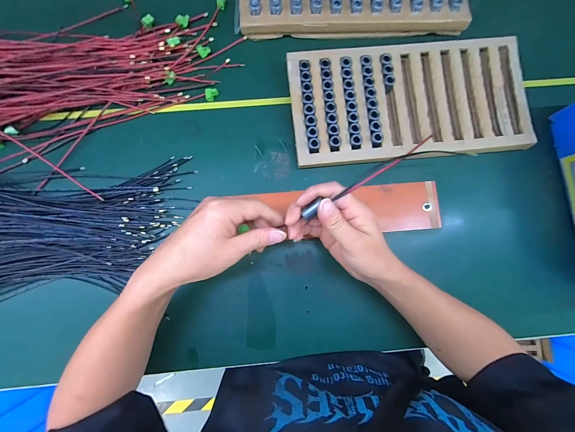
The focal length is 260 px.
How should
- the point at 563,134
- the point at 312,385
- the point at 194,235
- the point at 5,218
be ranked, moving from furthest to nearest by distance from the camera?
the point at 563,134, the point at 5,218, the point at 312,385, the point at 194,235

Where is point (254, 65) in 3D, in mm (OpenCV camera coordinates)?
(-55, -247, 429)

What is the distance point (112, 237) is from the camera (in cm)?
37.7

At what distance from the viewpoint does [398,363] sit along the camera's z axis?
0.359 meters

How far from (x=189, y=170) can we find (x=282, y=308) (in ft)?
0.830

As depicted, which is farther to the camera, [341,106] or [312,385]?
[341,106]

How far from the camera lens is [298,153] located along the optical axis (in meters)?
0.389

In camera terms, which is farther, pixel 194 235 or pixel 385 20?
pixel 385 20

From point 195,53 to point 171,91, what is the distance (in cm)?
7.2

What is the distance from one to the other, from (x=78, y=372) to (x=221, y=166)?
301mm

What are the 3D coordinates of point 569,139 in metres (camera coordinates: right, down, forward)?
(0.420, -0.114, 0.389)

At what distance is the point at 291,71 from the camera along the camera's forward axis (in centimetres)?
39.7

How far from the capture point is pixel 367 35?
0.429 metres

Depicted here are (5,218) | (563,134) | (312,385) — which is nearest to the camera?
(312,385)

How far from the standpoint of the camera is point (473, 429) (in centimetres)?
23.8

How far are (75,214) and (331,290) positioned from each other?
387 mm

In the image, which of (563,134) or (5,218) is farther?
(563,134)

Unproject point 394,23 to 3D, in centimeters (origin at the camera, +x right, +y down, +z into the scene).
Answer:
(17.1, -30.6, 41.6)

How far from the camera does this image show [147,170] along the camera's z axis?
40.3cm

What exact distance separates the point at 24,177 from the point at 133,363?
1.090ft

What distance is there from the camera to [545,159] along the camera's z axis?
42.0cm

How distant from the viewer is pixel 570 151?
1.278 feet

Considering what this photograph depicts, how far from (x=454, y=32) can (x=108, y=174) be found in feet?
1.978
